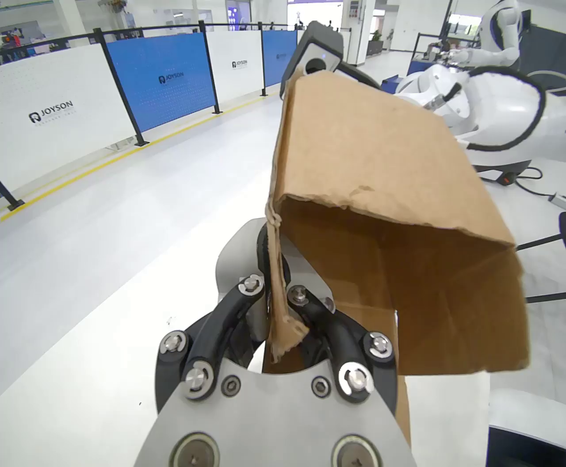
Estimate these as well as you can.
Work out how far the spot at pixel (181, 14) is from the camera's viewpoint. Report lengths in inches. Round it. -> approximately 135 in
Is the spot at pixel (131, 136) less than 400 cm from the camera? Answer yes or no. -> yes
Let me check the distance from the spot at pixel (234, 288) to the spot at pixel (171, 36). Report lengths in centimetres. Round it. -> approximately 354 cm
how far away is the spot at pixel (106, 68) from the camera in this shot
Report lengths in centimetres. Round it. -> approximately 195 cm
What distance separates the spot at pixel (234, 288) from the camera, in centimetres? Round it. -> approximately 9 cm
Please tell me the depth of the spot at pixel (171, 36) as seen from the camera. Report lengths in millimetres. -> approximately 2350 mm
